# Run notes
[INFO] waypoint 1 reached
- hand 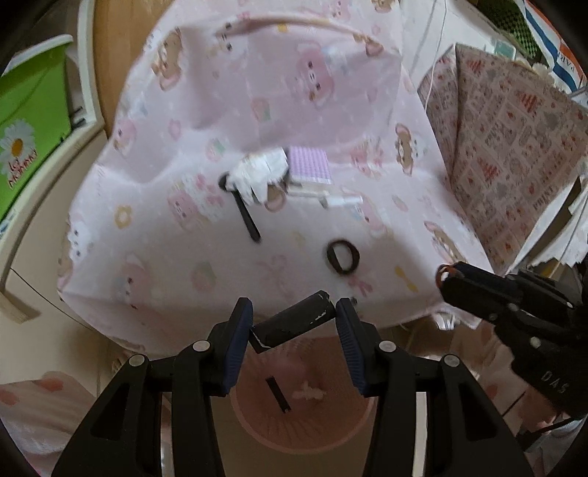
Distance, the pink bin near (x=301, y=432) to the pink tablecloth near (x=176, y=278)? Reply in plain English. That's roughly 39.5 cm.
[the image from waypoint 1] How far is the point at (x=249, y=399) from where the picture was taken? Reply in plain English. Estimated at 37.4 cm.
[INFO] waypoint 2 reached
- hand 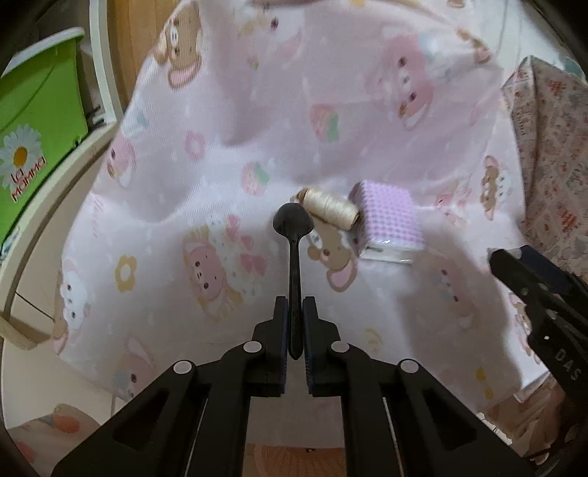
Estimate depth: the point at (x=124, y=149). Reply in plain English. Roughly 12.9 cm.
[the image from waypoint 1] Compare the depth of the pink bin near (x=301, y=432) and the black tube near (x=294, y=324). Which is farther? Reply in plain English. The pink bin is the more distant one.
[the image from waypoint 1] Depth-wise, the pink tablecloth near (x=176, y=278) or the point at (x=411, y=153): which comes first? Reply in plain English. The pink tablecloth near (x=176, y=278) is closest.
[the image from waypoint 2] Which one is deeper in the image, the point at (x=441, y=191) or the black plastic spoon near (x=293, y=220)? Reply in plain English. Looks like the point at (x=441, y=191).
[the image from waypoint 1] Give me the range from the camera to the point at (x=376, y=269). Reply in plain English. Its depth is about 21.6 cm.
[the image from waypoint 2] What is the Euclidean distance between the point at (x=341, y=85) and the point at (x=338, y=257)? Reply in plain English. Approximately 13.8 cm.
